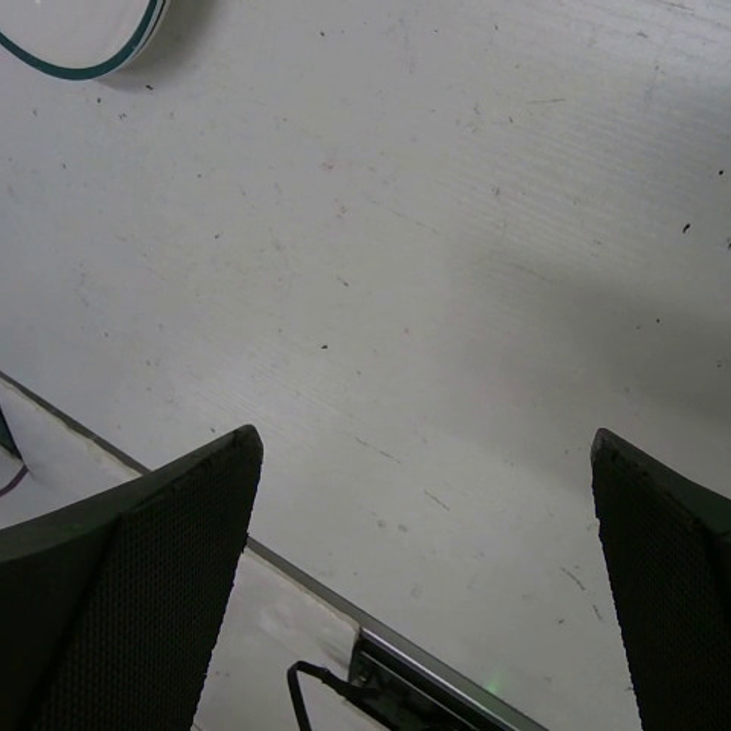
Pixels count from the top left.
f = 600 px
Q: Right or left: which way to slide the gripper toward the white teal-ringed round plate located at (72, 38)? Reply in plain English.
A: From what I can see, left.
Q: Quick one: depth of the white teal-ringed round plate in metres? Reply in plain English.
A: Estimated at 0.273 metres.
